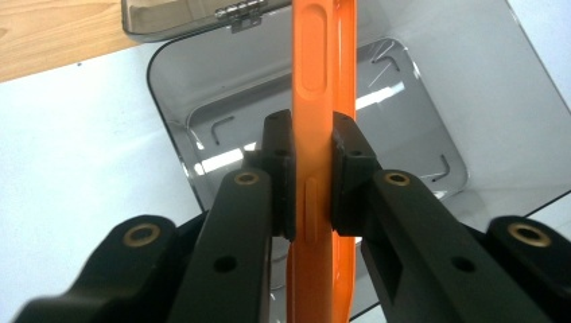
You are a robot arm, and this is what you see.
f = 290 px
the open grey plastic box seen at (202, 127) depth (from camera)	24.6 centimetres
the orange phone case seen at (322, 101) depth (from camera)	9.4 centimetres
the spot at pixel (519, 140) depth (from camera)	22.0 centimetres
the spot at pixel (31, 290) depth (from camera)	20.9 centimetres
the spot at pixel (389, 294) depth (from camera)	7.0 centimetres
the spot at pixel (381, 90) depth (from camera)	27.7 centimetres
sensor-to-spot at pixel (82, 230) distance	22.1 centimetres
